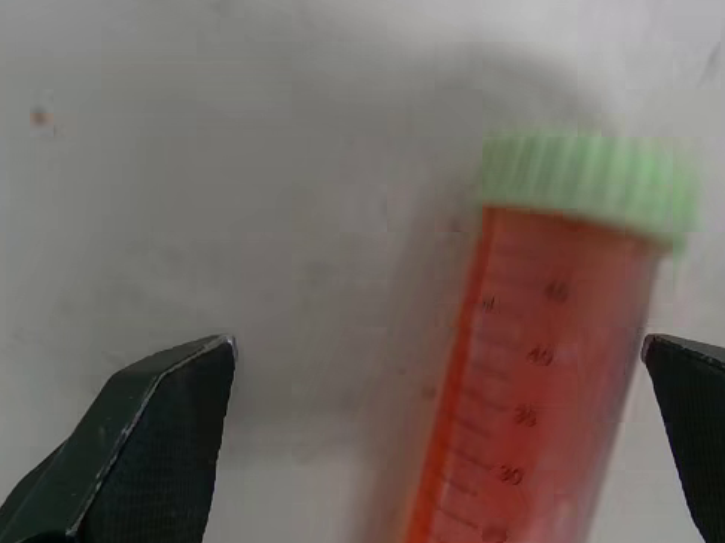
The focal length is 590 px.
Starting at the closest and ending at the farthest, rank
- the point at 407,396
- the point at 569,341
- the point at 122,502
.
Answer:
the point at 122,502 → the point at 569,341 → the point at 407,396

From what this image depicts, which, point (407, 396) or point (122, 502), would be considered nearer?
point (122, 502)

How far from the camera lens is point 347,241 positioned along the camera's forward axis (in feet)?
0.346

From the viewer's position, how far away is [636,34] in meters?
0.109

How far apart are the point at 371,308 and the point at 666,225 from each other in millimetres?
50

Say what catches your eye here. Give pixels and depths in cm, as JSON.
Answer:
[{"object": "red tube", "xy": [521, 439], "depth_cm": 8.9}]

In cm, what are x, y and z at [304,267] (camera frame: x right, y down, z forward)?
(-1.0, -0.1, 10.5)

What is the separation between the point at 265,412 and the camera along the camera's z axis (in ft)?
0.345

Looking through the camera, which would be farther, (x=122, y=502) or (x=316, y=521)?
(x=316, y=521)

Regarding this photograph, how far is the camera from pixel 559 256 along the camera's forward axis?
0.087 metres

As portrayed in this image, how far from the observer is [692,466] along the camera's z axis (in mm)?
81

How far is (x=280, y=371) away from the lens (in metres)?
0.105

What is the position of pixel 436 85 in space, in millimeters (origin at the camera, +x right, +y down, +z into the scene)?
(13, -33, 105)

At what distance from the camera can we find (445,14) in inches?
4.15

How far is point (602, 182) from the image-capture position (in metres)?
0.084

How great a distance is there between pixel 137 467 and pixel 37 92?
70 millimetres

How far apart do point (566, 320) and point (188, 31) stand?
3.08 inches

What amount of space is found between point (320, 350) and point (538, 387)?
1.53 inches
